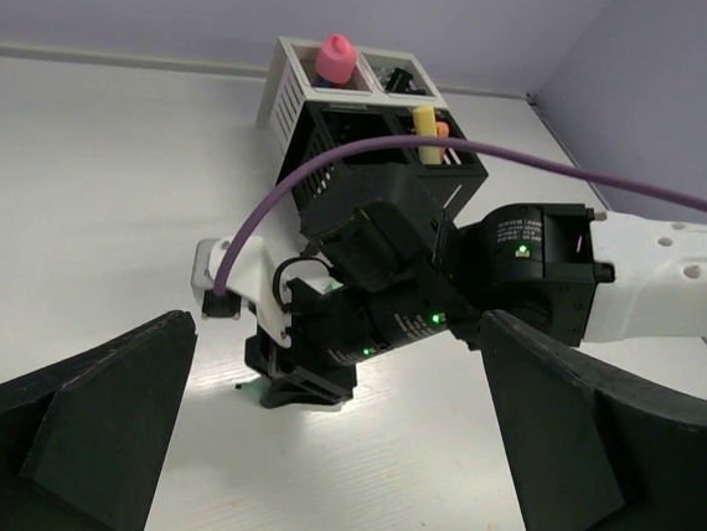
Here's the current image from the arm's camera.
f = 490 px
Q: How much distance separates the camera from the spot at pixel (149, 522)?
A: 13.9in
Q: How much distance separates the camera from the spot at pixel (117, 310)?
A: 17.0in
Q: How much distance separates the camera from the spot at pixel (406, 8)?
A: 29.0in
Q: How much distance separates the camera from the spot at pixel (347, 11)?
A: 27.8in
